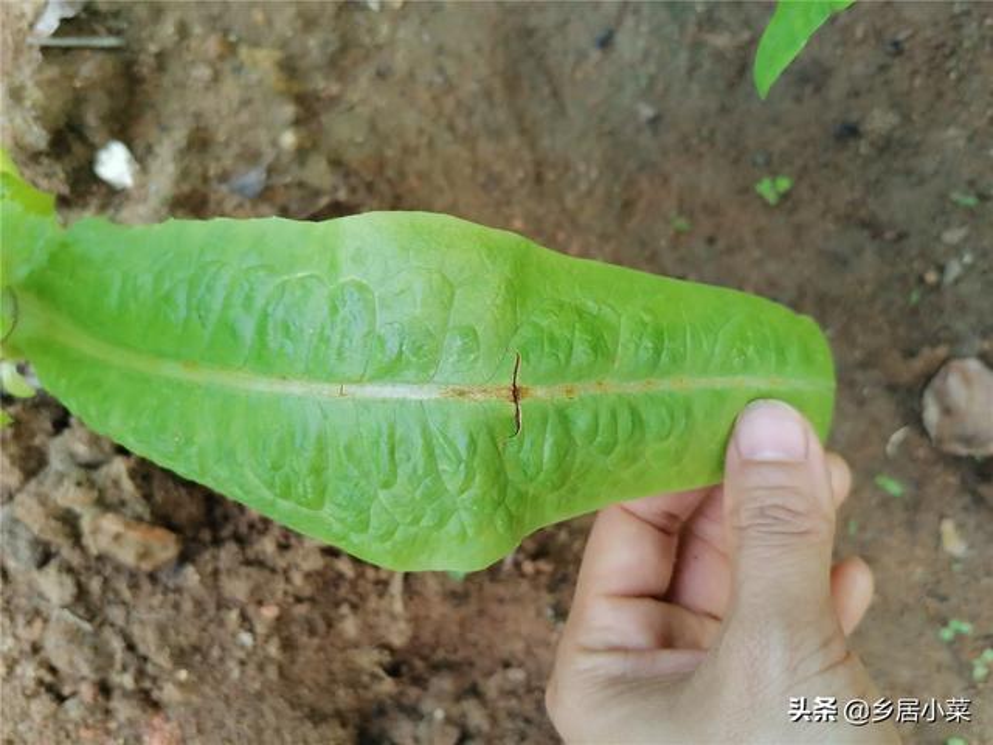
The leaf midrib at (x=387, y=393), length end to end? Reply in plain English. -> Looks like 16.8 centimetres.
